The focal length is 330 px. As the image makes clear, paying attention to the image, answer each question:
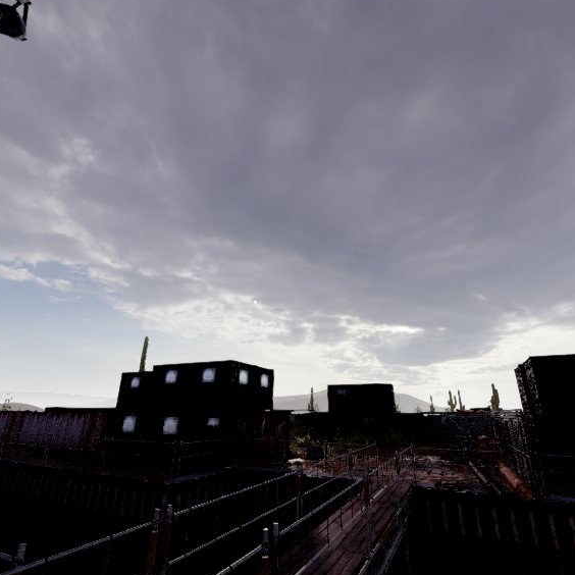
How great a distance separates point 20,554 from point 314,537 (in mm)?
5833

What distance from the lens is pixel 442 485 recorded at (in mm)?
11720

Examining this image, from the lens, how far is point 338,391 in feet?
104

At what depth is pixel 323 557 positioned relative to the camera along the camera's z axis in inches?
228

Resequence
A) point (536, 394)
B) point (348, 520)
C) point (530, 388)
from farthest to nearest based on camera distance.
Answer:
1. point (530, 388)
2. point (536, 394)
3. point (348, 520)

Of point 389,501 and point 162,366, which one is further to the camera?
point 162,366

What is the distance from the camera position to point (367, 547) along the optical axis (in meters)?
5.99

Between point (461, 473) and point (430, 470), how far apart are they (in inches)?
61.2

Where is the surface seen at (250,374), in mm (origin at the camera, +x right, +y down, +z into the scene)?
(-2256, 5406, 19547)

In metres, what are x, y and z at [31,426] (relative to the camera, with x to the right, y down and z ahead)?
(-16.01, 8.82, 20.03)

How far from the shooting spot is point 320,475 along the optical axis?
536 inches

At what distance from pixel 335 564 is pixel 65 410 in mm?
19774

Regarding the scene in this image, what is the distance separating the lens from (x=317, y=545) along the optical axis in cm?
630

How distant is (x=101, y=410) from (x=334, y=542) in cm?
1612

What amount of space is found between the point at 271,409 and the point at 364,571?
52.9ft

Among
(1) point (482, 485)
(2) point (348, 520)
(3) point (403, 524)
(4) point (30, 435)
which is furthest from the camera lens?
(4) point (30, 435)

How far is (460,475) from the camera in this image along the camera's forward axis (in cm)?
1329

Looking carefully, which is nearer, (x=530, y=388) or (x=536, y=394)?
(x=536, y=394)

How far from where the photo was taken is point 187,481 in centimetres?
1213

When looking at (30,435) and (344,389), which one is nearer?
(30,435)

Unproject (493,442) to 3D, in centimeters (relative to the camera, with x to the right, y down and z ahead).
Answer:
(1048, 801, 1635)

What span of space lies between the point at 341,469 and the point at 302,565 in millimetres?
10073

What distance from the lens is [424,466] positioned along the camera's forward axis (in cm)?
1641
